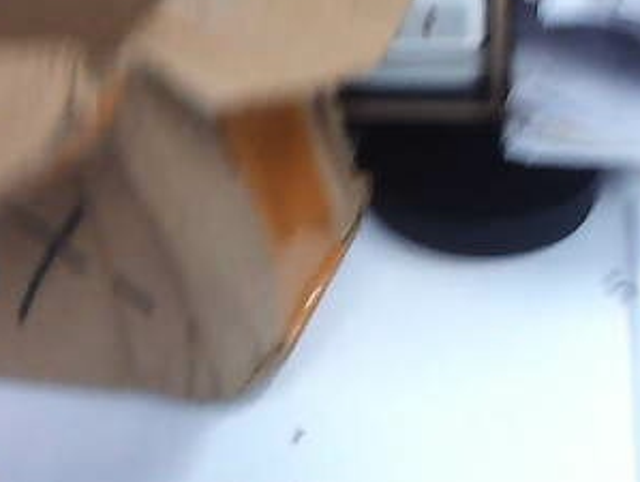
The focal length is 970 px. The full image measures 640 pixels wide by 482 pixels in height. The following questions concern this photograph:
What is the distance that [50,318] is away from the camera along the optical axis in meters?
0.32

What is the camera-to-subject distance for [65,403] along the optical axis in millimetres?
337

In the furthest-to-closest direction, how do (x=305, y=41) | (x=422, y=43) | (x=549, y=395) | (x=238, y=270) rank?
(x=422, y=43)
(x=549, y=395)
(x=238, y=270)
(x=305, y=41)

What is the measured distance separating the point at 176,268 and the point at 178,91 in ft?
0.19

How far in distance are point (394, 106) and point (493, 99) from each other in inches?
1.58

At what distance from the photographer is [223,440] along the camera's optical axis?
32.0 centimetres

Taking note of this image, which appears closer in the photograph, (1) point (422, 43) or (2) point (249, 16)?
(2) point (249, 16)

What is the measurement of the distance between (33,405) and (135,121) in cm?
13.5

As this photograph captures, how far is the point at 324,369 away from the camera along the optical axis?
34.1 cm

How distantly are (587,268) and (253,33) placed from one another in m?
0.19

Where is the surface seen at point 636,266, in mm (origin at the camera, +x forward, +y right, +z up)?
(368, 120, -10)

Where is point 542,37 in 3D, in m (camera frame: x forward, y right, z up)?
(0.360, 0.084, 0.077)

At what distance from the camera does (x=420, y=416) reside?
0.32 m

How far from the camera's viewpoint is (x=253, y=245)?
29.8cm

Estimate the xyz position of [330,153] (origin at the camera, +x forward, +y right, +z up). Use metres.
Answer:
(0.348, 0.004, 0.031)

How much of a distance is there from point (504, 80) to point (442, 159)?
0.04 m

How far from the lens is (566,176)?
0.38 meters

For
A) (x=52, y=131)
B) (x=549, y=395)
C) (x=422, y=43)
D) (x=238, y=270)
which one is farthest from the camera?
(x=422, y=43)

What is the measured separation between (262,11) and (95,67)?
4.4 centimetres

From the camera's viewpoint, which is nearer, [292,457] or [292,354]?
[292,457]

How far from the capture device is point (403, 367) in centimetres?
33.8

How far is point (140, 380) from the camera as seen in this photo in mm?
328

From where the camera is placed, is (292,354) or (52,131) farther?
(292,354)
